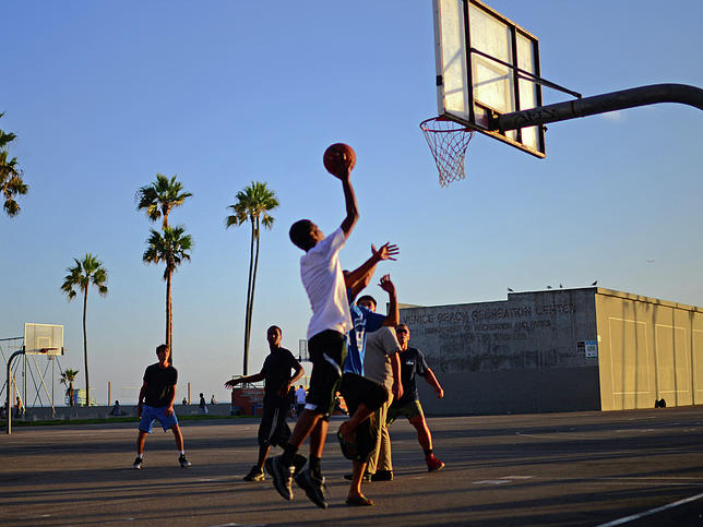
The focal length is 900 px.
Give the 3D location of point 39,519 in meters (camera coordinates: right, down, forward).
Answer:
(-2.77, 2.28, 7.84)

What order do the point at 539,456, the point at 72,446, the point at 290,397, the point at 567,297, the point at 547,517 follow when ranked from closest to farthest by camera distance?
1. the point at 547,517
2. the point at 290,397
3. the point at 539,456
4. the point at 72,446
5. the point at 567,297

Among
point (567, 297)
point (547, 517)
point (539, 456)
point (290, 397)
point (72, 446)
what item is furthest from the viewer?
point (567, 297)

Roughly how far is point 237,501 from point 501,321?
43.3m

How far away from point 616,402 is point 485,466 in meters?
39.2

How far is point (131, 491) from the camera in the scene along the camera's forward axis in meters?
10.3

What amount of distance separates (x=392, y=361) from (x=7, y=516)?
4.47 metres

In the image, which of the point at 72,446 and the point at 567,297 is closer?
the point at 72,446

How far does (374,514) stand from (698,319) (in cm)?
5878

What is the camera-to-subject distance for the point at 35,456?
719 inches

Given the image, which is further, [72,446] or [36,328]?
[36,328]

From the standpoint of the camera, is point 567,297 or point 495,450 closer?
point 495,450

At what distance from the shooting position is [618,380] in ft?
164

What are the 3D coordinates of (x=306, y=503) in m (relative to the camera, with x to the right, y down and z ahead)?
(-0.44, 2.31, 8.59)

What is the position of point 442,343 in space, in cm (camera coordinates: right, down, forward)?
(537, 471, 5326)

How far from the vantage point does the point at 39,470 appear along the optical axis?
1412 centimetres

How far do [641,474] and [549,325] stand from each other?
4002cm

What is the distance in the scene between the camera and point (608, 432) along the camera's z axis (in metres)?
22.0

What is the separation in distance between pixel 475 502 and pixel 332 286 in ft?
10.0

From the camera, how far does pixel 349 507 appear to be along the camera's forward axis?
8165 mm

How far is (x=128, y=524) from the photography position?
7391 millimetres

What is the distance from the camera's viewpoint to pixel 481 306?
5202cm

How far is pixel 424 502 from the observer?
850cm
